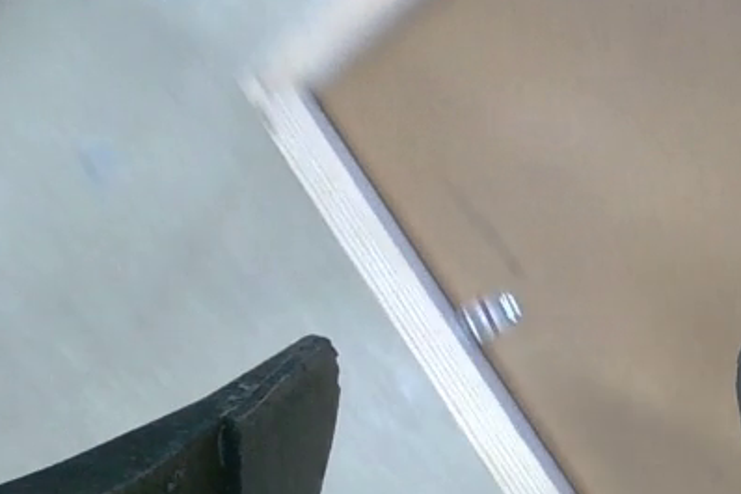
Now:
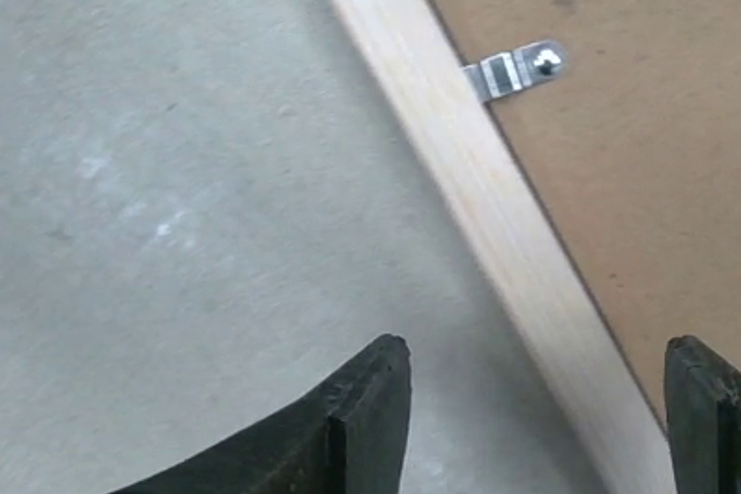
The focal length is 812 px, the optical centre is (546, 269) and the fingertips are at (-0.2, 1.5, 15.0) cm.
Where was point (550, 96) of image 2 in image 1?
[517, 332]
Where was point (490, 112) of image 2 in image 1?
[478, 347]
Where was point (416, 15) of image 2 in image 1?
[423, 290]
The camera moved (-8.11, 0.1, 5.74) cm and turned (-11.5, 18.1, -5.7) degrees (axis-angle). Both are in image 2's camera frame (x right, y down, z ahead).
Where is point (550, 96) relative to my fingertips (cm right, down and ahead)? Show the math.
In image 1: (517, 332)
Lens distortion: small
Without the rotation = (517, 332) rotated by (11.5, -18.1, 5.7) degrees = (249, 149)
Parallax in x = 249 - 550 = -301 px
Pixels from centre = 249 - 546 = -297 px
Depth = (focal length * move right - pixels from centre * move ahead) / parallax = (812 * (-8.11) - (-297) * 5.74) / (-301) = (-6585.32 - (-1704.78)) / (-301) = -4880.54 / (-301) = 16.2 cm
Right of the camera = (x - centre x) * depth / focal length = (550 - 546) * 16.2 / 812 = 0.1 cm
Down from the camera = (y - centre y) * depth / focal length = (96 - 269) * 16.2 / 812 = -3.5 cm
From the fingertips = (right, down, depth) - fingertips = (0.1, -3.5, 16.2) - (-0.2, 1.5, 15.0) = (0.3, -5.0, 1.2) cm
Between the fingers? no
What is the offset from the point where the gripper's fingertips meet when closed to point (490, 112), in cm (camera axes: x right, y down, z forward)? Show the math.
In image 1: (478, 347)
Lens distortion: small
Without the rotation = (478, 347) rotated by (11.5, -18.1, 5.7) degrees = (203, 161)
Parallax in x = 203 - 490 = -287 px
Pixels from centre = 203 - 546 = -343 px
Depth = (focal length * move right - pixels from centre * move ahead) / parallax = (812 * (-8.11) - (-343) * 5.74) / (-287) = (-6585.32 - (-1968.82)) / (-287) = -4616.5 / (-287) = 16.1 cm
Right of the camera = (x - centre x) * depth / focal length = (490 - 546) * 16.1 / 812 = -1.1 cm
Down from the camera = (y - centre y) * depth / focal length = (112 - 269) * 16.1 / 812 = -3.1 cm
From the fingertips = (right, down, depth) - fingertips = (-1.1, -3.1, 16.1) - (-0.2, 1.5, 15.0) = (-0.9, -4.6, 1.1) cm
Between the fingers? no
